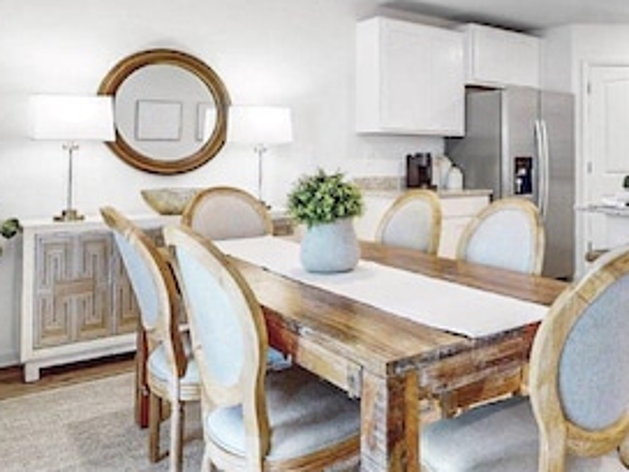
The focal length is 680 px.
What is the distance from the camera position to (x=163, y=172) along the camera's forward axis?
4566mm

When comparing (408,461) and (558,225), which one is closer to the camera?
(408,461)

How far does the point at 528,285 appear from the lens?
6.60 ft

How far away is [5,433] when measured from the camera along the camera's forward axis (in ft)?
10.3

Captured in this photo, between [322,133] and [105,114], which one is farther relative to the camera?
[322,133]

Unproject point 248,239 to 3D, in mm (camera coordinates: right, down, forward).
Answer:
(-278, 22, 3236)

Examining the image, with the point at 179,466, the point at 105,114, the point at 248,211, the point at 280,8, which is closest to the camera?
the point at 179,466

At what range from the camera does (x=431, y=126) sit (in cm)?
532

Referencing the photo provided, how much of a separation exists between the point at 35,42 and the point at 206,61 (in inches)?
38.2

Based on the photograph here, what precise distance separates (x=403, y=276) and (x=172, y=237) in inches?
31.3

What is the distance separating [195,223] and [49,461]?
3.81ft

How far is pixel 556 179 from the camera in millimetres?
5506

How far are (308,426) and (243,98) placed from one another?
11.2ft

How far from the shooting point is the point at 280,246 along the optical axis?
9.70 ft

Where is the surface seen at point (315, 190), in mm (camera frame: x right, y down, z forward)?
(17, -140, 2213)

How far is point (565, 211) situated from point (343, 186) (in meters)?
3.90

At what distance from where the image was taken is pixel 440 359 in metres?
1.40

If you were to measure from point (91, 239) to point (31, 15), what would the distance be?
4.27 ft

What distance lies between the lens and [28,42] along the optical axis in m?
4.22

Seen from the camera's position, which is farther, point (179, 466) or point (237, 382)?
point (179, 466)

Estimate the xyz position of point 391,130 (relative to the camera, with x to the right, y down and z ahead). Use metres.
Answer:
(0.61, -0.79, 5.17)

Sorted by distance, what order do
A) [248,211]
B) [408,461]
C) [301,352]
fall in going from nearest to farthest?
[408,461]
[301,352]
[248,211]

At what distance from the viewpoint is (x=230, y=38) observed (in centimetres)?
479
